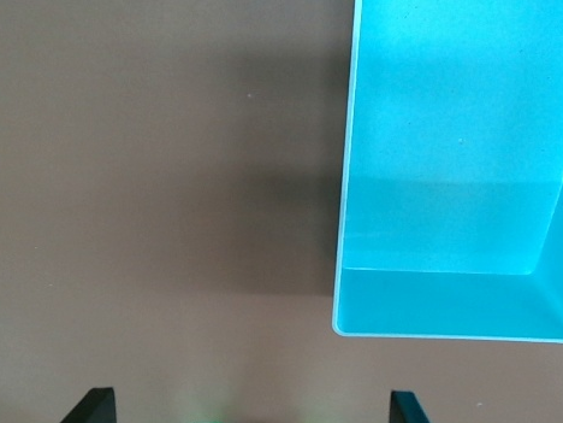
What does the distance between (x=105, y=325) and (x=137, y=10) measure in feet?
1.196

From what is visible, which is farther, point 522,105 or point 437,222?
point 437,222

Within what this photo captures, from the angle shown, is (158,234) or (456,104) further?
(158,234)

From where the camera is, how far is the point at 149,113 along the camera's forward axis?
452 millimetres

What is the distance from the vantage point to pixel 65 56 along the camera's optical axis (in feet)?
1.418

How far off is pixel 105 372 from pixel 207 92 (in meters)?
0.399

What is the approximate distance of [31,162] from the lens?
47.9 cm

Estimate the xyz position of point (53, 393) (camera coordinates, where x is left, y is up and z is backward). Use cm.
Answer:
(31.3, -24.9, -62.7)

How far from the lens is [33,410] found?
644 millimetres

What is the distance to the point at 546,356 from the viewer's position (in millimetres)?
557

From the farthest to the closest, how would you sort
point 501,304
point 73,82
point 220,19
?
point 501,304, point 73,82, point 220,19

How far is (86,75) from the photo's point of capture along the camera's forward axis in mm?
439

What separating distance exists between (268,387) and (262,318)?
0.378 ft

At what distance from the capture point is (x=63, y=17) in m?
0.418

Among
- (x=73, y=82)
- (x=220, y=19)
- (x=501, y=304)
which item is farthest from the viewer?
(x=501, y=304)

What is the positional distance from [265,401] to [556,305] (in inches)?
14.72

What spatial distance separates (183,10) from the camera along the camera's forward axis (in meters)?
0.411

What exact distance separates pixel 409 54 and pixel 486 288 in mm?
257

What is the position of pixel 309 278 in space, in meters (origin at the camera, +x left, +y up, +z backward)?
(-0.032, -0.076, -0.525)

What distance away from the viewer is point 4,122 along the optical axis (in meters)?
0.462

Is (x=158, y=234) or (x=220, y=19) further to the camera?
(x=158, y=234)

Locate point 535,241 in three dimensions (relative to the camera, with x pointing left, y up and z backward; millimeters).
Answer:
(-273, -32, -492)

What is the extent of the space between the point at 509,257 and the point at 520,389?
20.6cm
